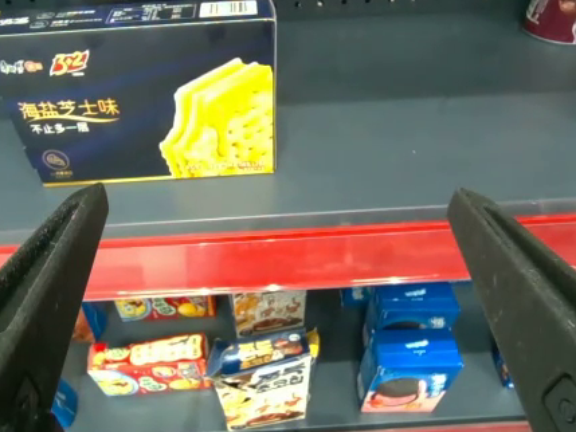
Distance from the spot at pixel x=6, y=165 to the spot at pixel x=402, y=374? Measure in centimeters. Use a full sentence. The 3D distance between the spot at pixel x=402, y=374 and the spot at pixel x=6, y=165 comes to 46 cm.
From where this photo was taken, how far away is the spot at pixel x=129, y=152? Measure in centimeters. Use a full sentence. The photo places the spot at pixel x=129, y=152 at a depth of 28 cm.
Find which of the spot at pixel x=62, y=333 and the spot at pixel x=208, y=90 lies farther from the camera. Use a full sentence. Between the spot at pixel x=62, y=333 and the spot at pixel x=208, y=90, the greater distance from the camera belongs to the spot at pixel x=208, y=90.
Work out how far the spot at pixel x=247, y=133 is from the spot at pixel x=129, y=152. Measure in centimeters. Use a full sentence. The segment joining the spot at pixel x=247, y=133 and the spot at pixel x=129, y=152 has a length of 8 cm.
